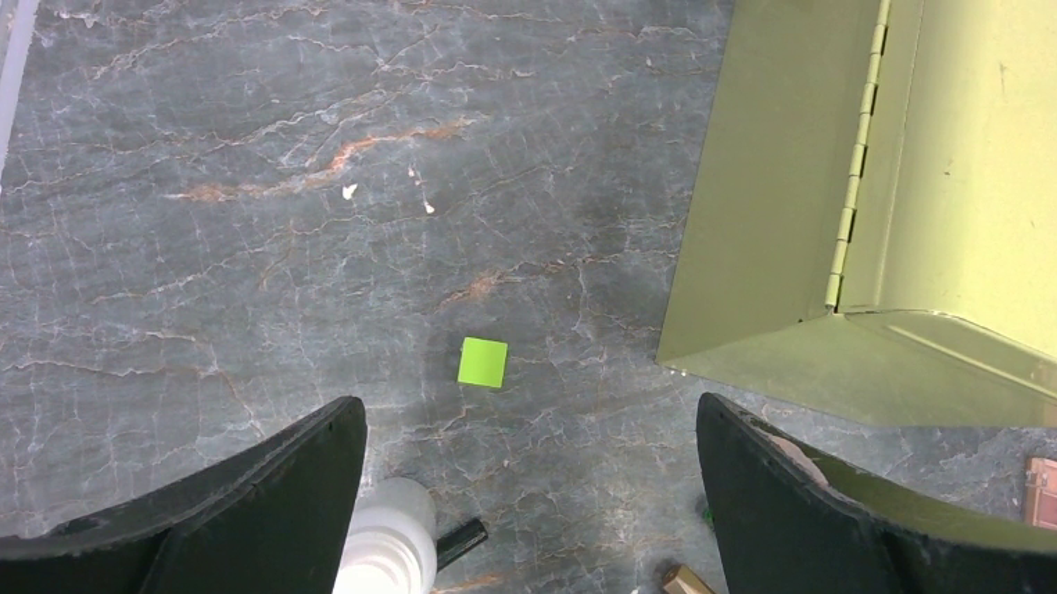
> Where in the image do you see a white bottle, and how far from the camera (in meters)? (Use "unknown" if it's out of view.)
(383, 575), 0.19 m
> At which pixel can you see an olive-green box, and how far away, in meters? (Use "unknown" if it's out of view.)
(910, 193), 0.19 m
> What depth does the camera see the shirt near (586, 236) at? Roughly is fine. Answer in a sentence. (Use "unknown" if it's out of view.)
unknown
